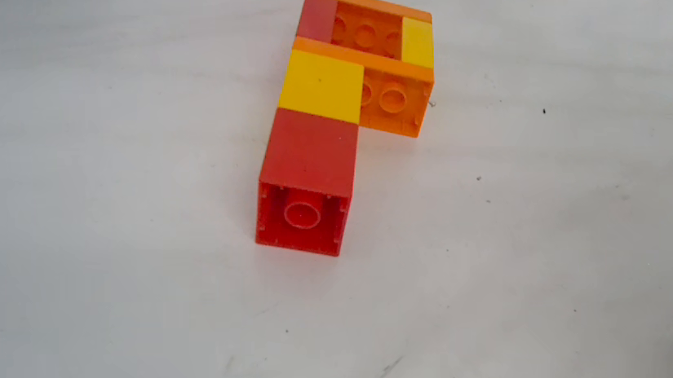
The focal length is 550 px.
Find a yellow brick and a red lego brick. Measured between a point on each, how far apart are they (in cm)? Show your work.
Yellow brick: pixel (323, 85), depth ≈ 22.3 cm
Red lego brick: pixel (312, 147), depth ≈ 19.9 cm
Gap in the image plane ≈ 2.7 cm
Depth gap = 22.3 - 19.9 = 2.4 cm
Total distance = √(gap in the image plane² + depth gap²) = √(2.7² + 2.4²) = 3.6 cm
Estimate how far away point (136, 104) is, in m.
0.233
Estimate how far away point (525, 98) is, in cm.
31.5
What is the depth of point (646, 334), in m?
0.227
